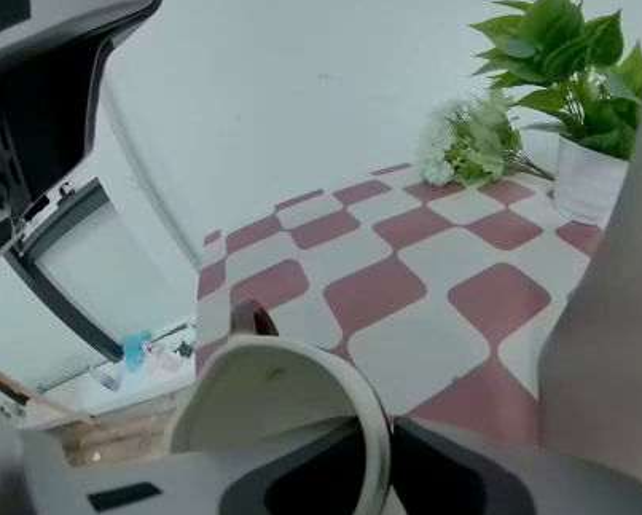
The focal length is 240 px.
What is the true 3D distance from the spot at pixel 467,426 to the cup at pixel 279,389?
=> 118 mm
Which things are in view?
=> In view are a white vessel with a brown handle, a checkered surface, a green plant in a white pot, white flowers and parts of a robotic gripper.
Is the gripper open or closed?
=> The gripper appears to be closed on the rim of the white vessel.
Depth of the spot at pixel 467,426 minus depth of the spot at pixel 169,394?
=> -892 mm
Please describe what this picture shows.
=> The picture shows a robotic gripper at a white vessel with a brown handle, above a surface with a pink and white checkered pattern, with a potted green plant and white flowers near a white wall.
